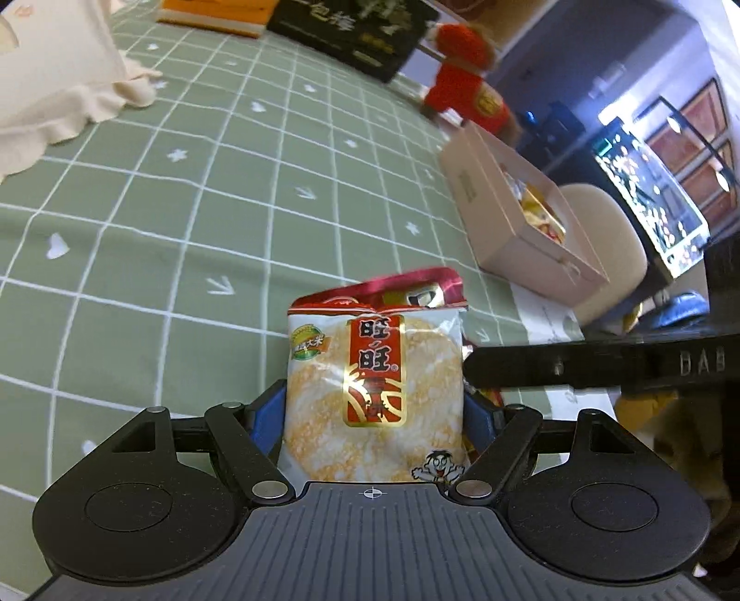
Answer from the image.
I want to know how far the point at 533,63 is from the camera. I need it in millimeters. 2144 millimeters
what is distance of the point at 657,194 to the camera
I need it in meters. 1.419 meters
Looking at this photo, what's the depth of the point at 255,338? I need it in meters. 0.167 meters
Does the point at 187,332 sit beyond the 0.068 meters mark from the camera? Yes
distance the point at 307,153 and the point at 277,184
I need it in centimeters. 5.9 centimeters
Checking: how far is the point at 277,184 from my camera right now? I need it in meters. 0.232 meters
